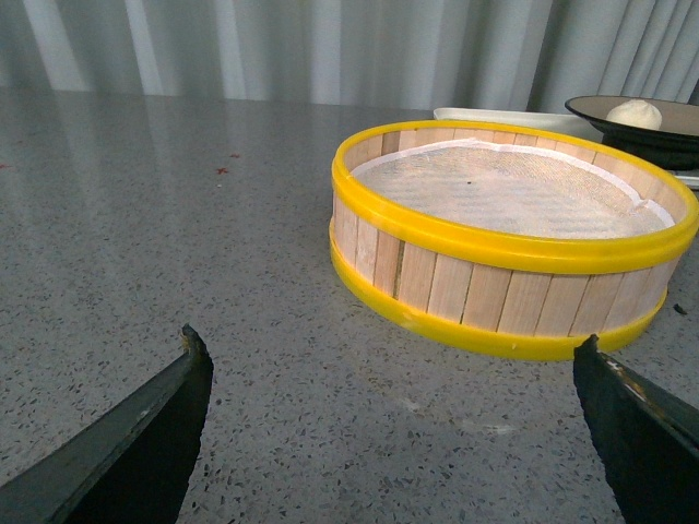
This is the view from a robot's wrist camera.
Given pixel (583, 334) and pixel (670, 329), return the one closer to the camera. Pixel (583, 334)
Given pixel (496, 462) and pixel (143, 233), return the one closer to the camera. Pixel (496, 462)
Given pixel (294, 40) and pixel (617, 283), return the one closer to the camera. Pixel (617, 283)
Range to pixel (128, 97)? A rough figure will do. 28 inches
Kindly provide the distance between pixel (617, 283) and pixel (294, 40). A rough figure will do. 26 inches
